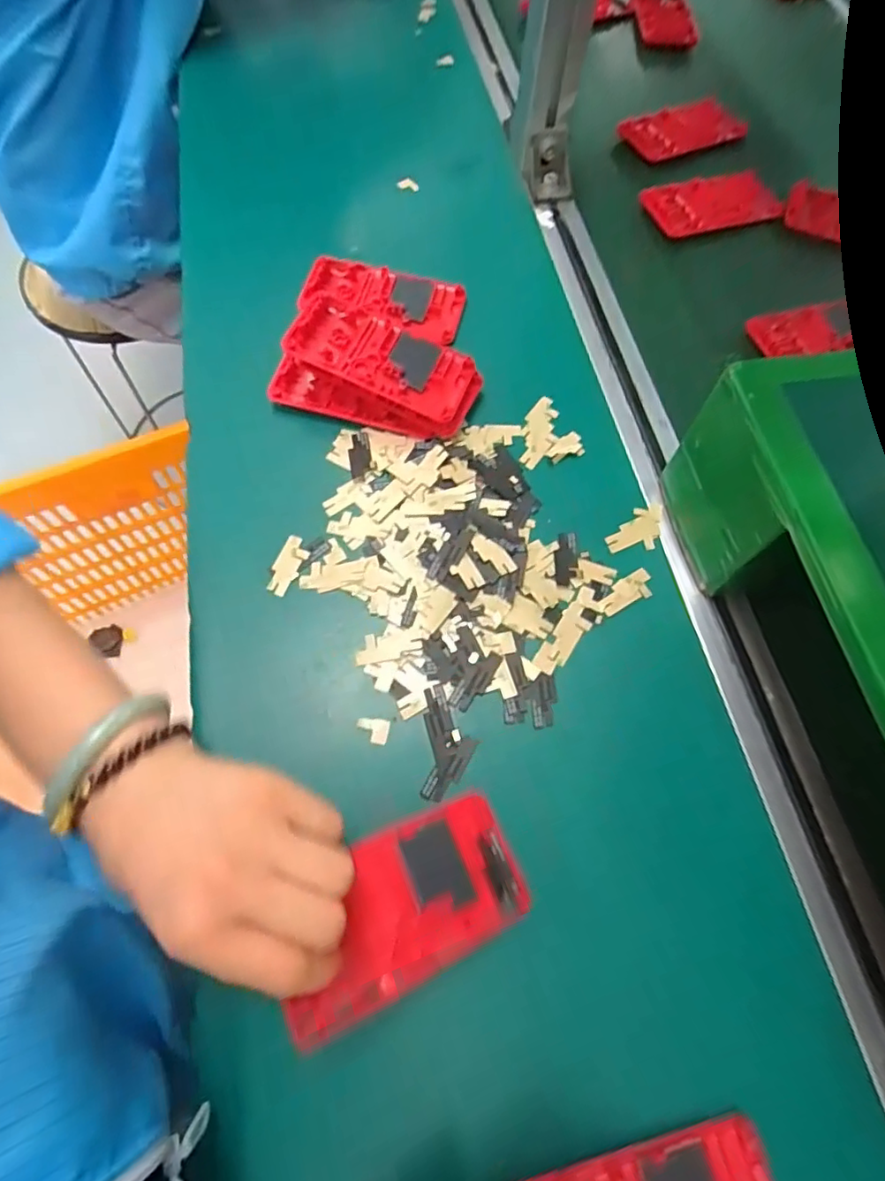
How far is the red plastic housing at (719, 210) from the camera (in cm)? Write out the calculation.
Edge pixels: (649, 217), (771, 192)
Physical size ≈ 11.0 cm
Size in the image = √((771 - 649)² + (217 - 192)²) = 125 px
Focal length ≈ 580 px
Distance from the camera = focal length · physical size / size in the image = 580 · 11.0 / 125 = 51.0 cm
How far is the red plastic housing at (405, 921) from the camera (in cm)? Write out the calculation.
Edge pixels: (282, 1005), (518, 864)
Physical size ≈ 12.9 cm
Size in the image = √((518 - 282)² + (1005 - 864)²) = 275 px
Distance from the camera = focal length · physical size / size in the image = 580 · 12.9 / 275 = 27.2 cm
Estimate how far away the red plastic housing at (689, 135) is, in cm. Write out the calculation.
Edge pixels: (626, 146), (734, 115)
Physical size ≈ 10.7 cm
Size in the image = √((734 - 626)² + (146 - 115)²) = 112 px
Distance from the camera = focal length · physical size / size in the image = 580 · 10.7 / 112 = 55.4 cm
